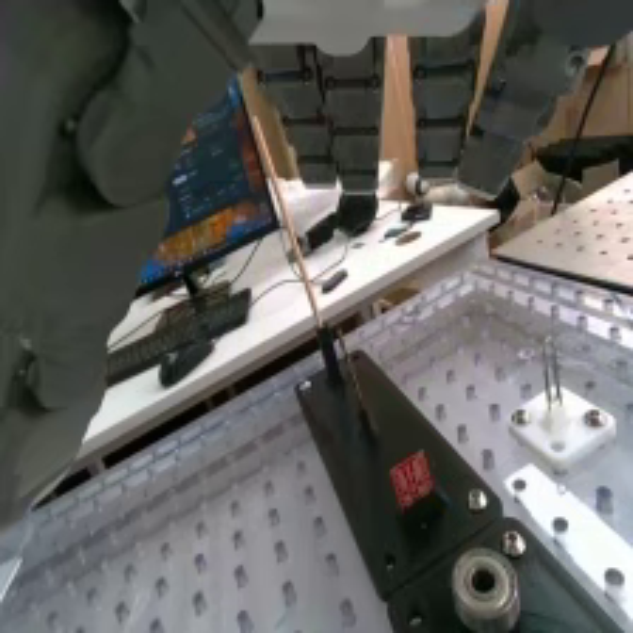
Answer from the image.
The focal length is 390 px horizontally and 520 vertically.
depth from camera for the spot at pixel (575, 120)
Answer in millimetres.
~2722 mm
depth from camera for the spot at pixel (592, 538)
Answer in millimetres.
~166 mm
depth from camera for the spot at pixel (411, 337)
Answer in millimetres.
~366 mm
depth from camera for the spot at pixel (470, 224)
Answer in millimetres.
~768 mm
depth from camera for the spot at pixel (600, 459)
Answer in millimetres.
~193 mm
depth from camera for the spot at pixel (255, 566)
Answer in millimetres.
~222 mm
